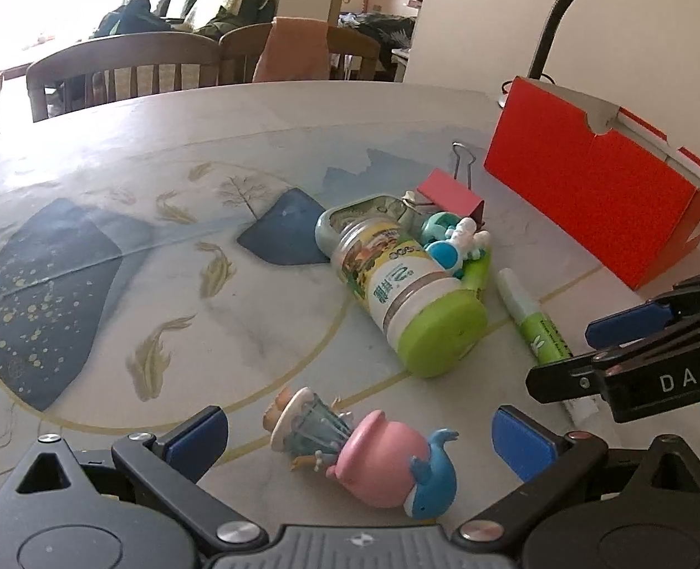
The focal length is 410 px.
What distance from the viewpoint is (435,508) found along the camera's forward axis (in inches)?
4.89

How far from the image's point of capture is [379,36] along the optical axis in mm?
3019

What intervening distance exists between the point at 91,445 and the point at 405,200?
24.1cm

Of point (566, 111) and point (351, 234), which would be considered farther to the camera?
point (566, 111)

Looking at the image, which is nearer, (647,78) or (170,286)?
(170,286)

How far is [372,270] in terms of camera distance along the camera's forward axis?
0.195m

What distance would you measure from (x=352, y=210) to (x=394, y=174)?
0.106 meters

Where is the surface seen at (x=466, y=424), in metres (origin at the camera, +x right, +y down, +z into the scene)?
(0.053, 0.063, 0.176)

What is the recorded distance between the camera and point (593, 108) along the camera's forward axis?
441mm

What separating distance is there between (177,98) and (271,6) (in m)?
1.670

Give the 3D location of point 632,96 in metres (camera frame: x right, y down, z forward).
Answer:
(0.585, -0.406, 0.656)

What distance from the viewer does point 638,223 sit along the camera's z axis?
27.2 centimetres

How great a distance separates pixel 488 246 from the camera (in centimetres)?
24.9

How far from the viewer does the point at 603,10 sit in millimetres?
627

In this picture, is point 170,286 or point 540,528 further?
point 170,286

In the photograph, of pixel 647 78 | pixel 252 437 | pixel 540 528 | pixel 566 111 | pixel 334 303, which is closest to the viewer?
pixel 540 528

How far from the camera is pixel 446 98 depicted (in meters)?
0.615

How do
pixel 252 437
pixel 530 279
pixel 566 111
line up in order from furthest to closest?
pixel 566 111 > pixel 530 279 > pixel 252 437

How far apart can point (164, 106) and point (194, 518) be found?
0.466m

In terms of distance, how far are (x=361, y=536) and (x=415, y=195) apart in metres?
0.268

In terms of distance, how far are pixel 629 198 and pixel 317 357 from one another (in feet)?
0.900

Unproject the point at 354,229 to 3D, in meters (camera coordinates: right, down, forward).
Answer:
(0.002, -0.028, 0.212)

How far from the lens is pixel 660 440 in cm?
7.5
